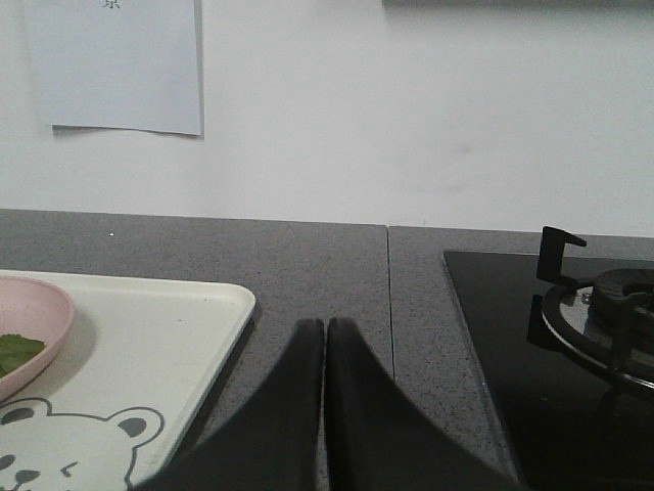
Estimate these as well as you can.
Operator: how far is the spot at pixel (356,403) from the spot at pixel (596,218) in real life
Robot: 67.1 centimeters
Operator: The spot at pixel (55,51) nearer to the lens than the spot at pixel (356,403)? Answer yes or no.
Robot: no
Operator: The spot at pixel (544,451) and the spot at pixel (3,317): distance?
Robot: 39.3 centimeters
Operator: Range to the spot at pixel (170,390)?
Robot: 31.9 centimeters
Operator: Let me know the depth of the spot at pixel (3,317).
Robot: 39.8 centimeters
